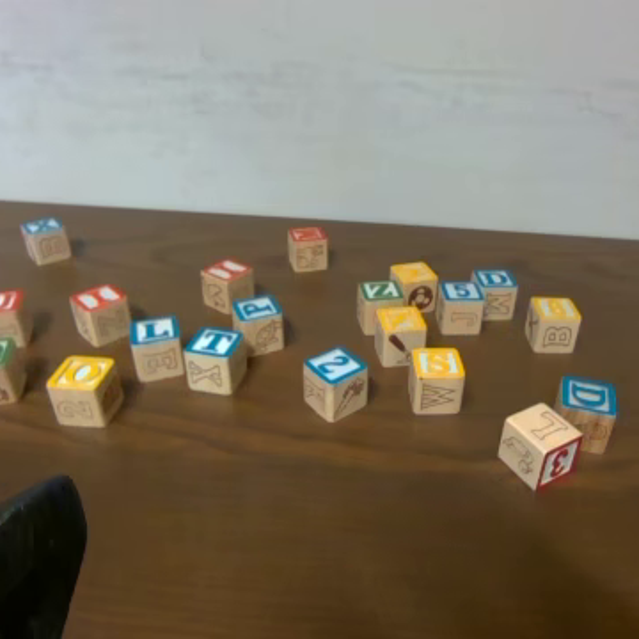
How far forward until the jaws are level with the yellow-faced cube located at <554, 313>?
Something like 11.9 inches.

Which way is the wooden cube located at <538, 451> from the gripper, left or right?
Right for the wooden cube located at <538, 451>.

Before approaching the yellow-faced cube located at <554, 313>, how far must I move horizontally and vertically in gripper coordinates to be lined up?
Go 5.1 inches right and 3.8 inches down.

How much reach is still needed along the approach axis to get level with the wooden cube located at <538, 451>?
Around 6.8 inches forward.

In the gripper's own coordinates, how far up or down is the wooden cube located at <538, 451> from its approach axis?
Go 4.6 inches down.

